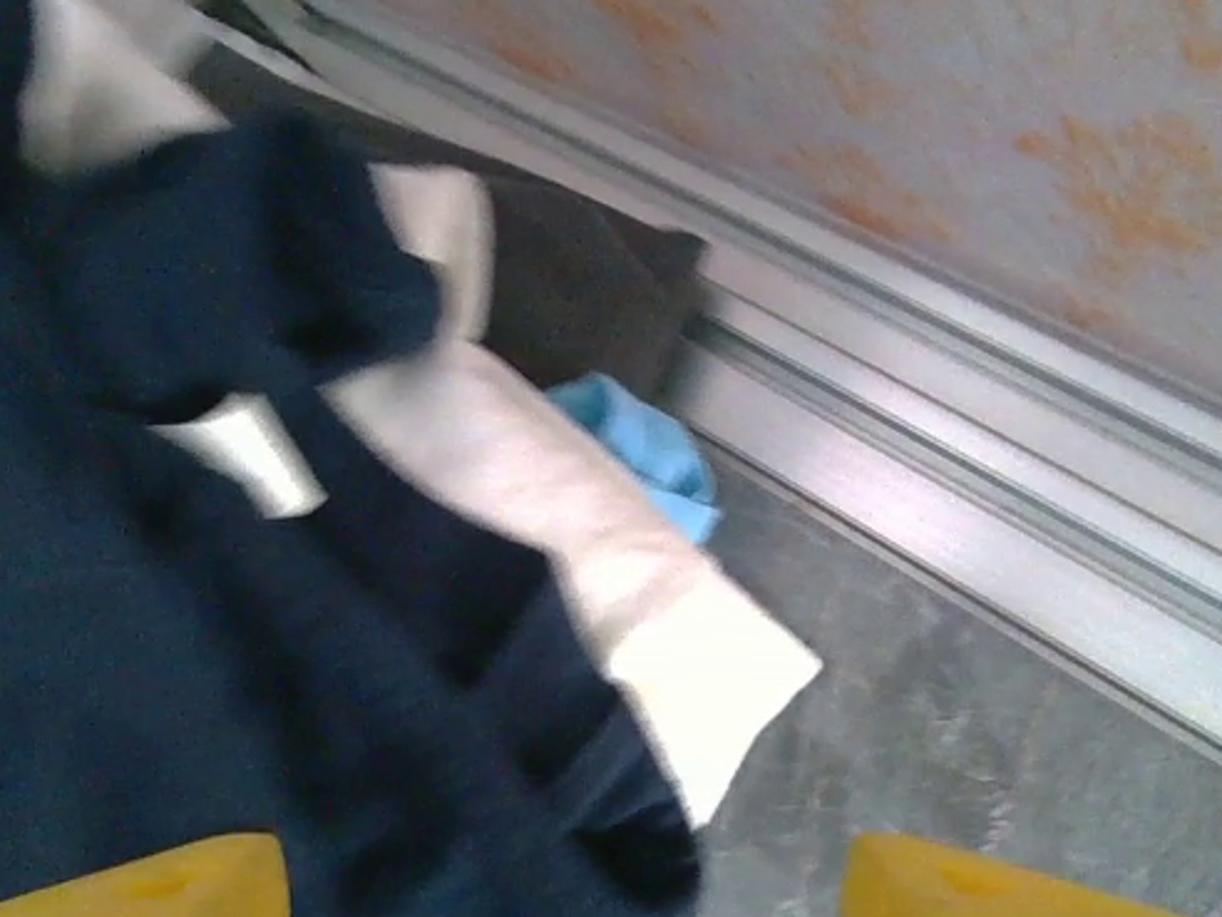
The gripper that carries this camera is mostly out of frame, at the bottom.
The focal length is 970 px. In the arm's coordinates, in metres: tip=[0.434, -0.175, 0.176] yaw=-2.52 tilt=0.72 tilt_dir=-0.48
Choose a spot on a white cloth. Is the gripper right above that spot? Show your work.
White cloth: pixel (614, 582)
Going straight down, the gripper lands at: (800, 760)
Error right in the picture ≈ -0.023 m
Error up in the picture ≈ 0.038 m
Picture right, in the arm's axes = (cos(yaw), sin(yaw)) = (cos(-2.52), sin(-2.52)) = (-0.813, -0.582)
Picture up, in the arm's axes = (-sin(yaw), cos(yaw)) = (0.582, -0.813)
Move = error right · picture right + error up · picture up = -0.023 · (-0.813, -0.582) + 0.038 · (0.582, -0.813) = (0.041, -0.018) m
Goal = tip + move = (0.434, -0.175) + (0.041, -0.018) = (0.475, -0.193) m
Distance to move = √(0.041² + (-0.018)²) = 0.045 m
Lined up (within 0.02 m)? 0.045 ≥ 0.02, so no
